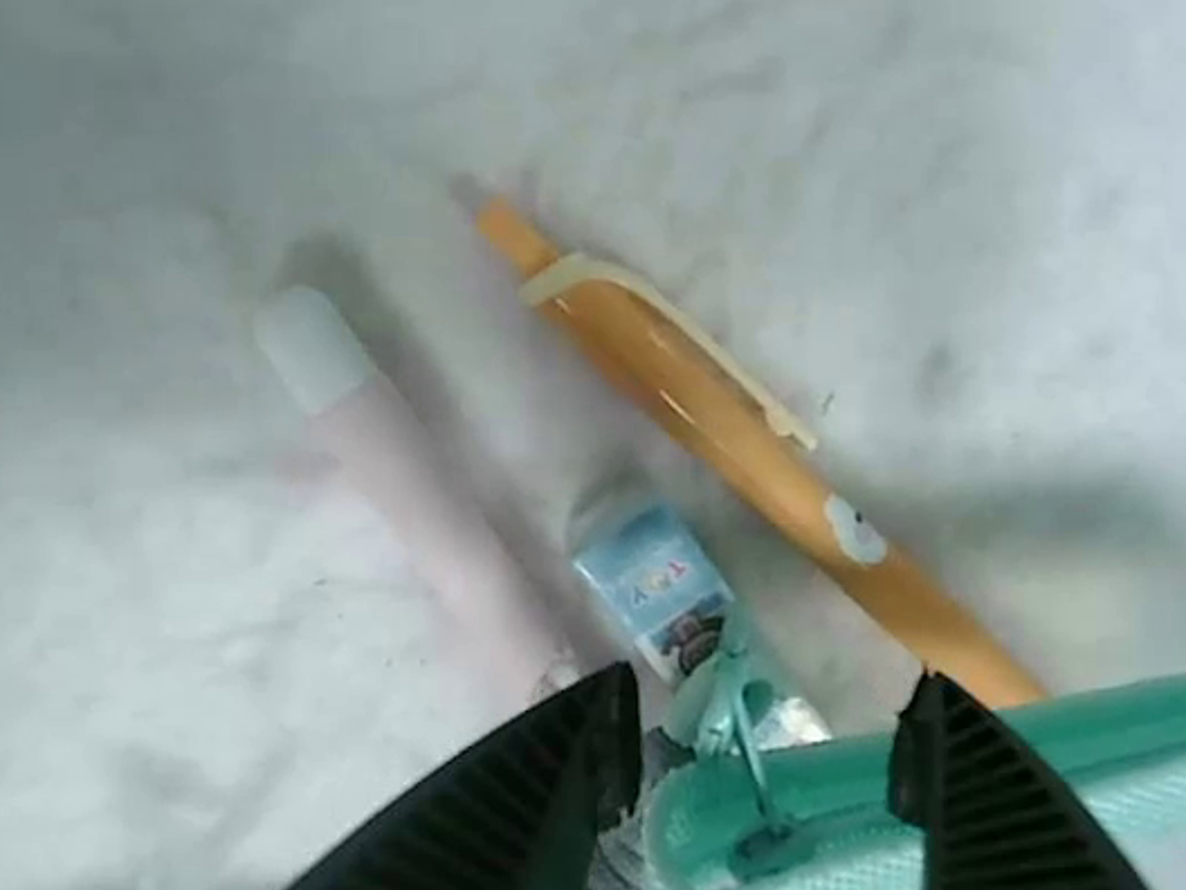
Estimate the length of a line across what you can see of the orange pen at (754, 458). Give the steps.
True span ≈ 1.5 cm
Edge pixels: (730, 486), (793, 415)
Span in the image = √((793 - 730)² + (486 - 415)²) = 95 px
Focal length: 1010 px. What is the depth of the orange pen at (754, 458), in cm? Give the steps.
Depth = focal length · true span / span in the image = 1010 · 1.5 / 95 = 15.9 cm
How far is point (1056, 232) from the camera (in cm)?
16.9
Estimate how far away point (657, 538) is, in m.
0.150
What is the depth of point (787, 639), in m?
0.178
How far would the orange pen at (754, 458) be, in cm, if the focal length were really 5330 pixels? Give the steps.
Depth = focal length · true span / span in the image = 5330 · 1.5 / 95 = 84.2 cm
